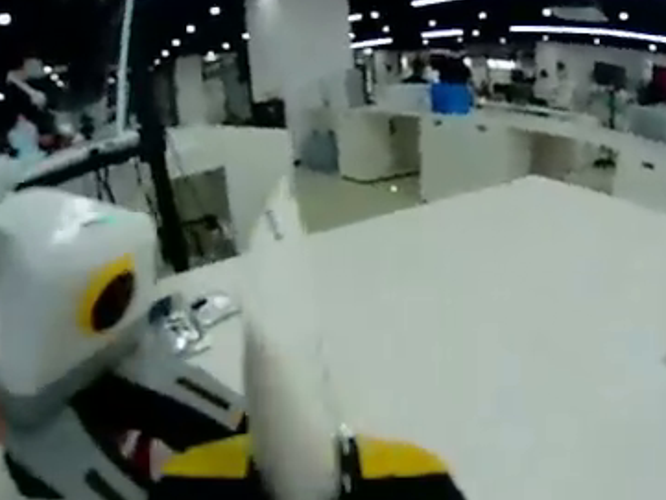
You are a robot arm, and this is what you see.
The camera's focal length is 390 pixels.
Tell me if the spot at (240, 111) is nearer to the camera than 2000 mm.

No

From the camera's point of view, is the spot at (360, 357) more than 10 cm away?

Yes

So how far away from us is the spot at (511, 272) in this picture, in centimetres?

About 43.5 cm

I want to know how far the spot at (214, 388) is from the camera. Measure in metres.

About 0.161 m

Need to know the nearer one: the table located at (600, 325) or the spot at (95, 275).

The spot at (95, 275)

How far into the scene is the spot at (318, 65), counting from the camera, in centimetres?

About 394.6 cm

